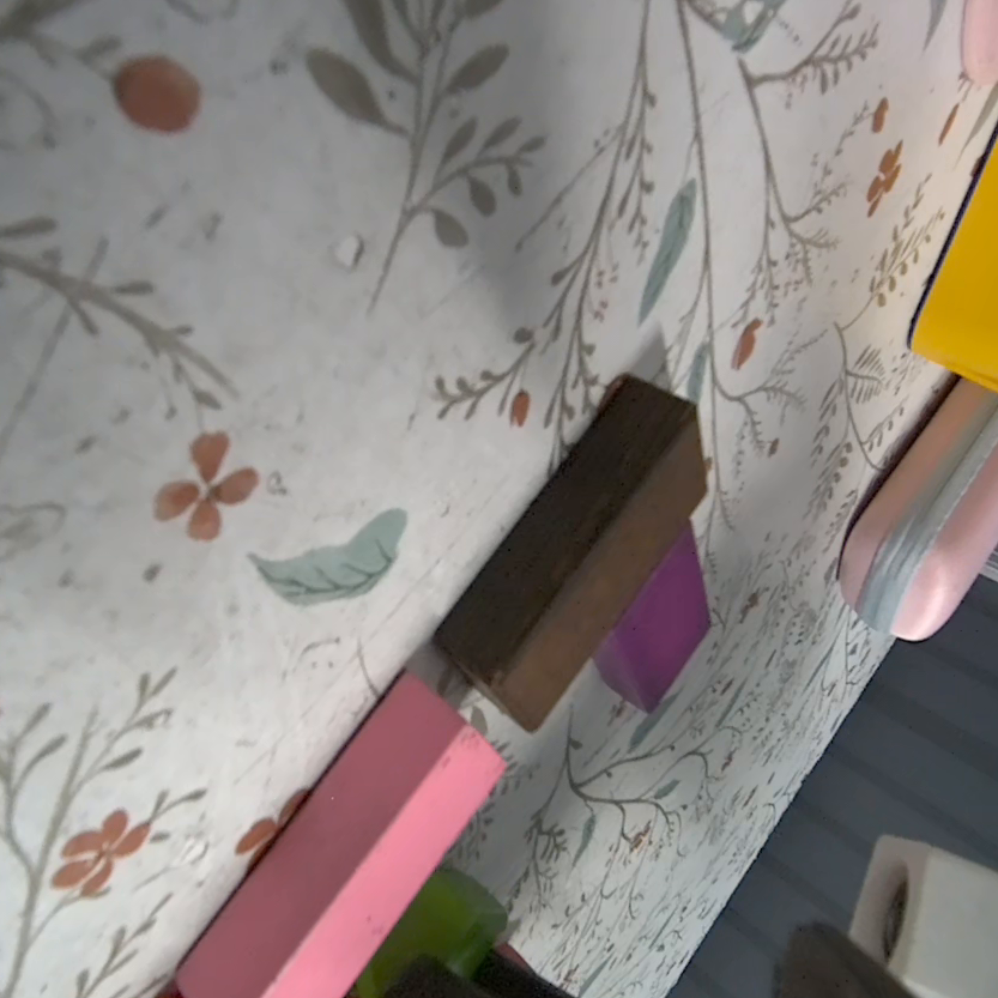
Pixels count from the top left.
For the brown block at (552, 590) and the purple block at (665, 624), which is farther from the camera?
the purple block
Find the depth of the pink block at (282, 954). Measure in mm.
about 127 millimetres
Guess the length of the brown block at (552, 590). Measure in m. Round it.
about 0.06 metres
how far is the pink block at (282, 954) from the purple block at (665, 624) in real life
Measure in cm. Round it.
about 11 centimetres
